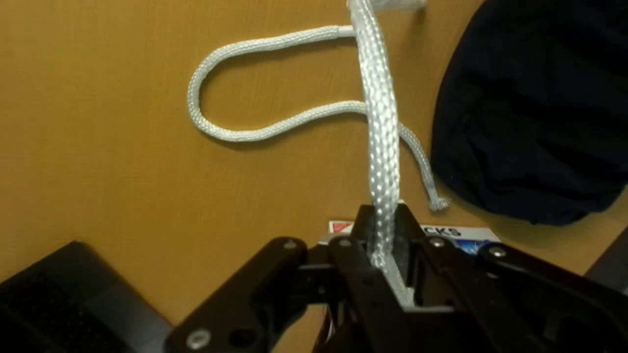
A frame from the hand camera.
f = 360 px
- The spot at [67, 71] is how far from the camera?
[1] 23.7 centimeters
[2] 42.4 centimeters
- [2] 42.4 centimeters
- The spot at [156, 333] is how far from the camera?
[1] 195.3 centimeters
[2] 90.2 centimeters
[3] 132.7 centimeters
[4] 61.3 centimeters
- [4] 61.3 centimeters
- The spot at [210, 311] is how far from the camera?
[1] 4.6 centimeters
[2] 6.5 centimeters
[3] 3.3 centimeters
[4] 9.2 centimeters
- [4] 9.2 centimeters
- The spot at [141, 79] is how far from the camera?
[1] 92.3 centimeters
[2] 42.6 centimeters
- [2] 42.6 centimeters
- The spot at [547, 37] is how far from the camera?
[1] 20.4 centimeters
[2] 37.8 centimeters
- [2] 37.8 centimeters
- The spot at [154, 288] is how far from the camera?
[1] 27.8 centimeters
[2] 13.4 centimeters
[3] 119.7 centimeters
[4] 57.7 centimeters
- [4] 57.7 centimeters
